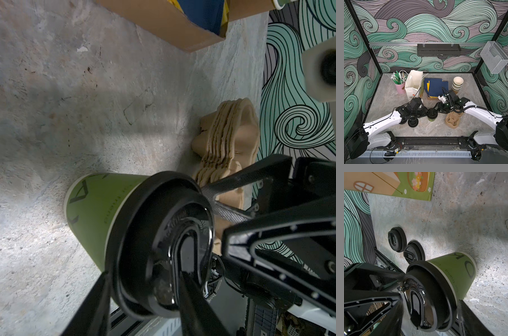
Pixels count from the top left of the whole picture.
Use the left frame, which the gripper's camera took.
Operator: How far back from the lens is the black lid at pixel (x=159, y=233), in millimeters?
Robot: 94mm
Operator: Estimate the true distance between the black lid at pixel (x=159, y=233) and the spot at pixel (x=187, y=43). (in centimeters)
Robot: 25.2cm
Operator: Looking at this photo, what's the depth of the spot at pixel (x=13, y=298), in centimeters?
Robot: 14.4cm
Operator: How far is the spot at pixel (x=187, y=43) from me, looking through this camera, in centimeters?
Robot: 26.2cm
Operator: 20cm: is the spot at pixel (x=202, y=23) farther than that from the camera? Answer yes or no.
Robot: Yes
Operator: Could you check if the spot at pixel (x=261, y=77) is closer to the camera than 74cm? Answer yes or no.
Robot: Yes
